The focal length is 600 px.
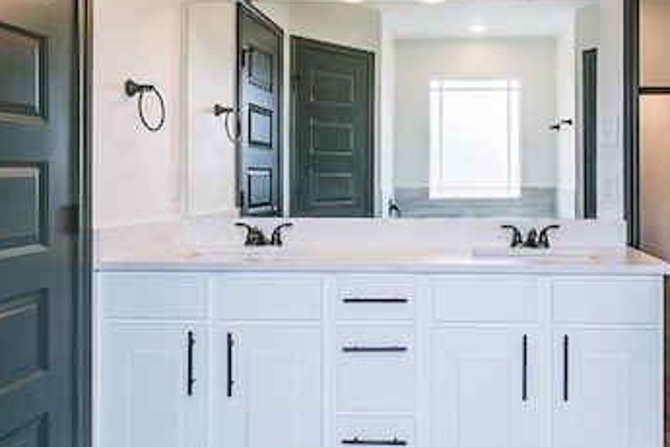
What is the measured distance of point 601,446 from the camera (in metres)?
1.94

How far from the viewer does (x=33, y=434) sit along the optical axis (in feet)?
6.69

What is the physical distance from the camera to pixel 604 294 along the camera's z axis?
1.90 m

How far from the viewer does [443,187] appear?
8.68 feet

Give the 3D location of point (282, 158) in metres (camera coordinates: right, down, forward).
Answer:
(-0.22, -0.30, 2.79)

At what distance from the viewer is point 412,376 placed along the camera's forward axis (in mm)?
2069

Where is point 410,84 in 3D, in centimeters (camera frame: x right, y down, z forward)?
(34, -62, 266)

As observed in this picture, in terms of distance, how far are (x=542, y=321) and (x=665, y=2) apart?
13.1ft

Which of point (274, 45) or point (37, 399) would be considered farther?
point (274, 45)

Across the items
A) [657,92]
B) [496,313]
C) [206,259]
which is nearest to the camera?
[496,313]

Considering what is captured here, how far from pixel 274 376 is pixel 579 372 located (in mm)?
1026

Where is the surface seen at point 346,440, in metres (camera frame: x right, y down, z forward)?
(0.05, 0.72, 2.13)

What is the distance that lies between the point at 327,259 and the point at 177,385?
649 millimetres

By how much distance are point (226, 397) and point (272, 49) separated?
1467 millimetres

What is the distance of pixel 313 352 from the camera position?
2138 millimetres

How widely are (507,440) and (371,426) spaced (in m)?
0.46

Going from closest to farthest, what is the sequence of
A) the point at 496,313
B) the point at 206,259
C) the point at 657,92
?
the point at 496,313 < the point at 206,259 < the point at 657,92

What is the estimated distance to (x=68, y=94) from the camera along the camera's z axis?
207cm

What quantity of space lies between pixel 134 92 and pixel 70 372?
990 mm

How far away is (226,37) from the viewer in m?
2.75

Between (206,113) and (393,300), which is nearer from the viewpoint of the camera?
(393,300)

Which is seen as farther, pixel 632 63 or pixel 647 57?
pixel 647 57

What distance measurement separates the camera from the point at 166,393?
2253mm
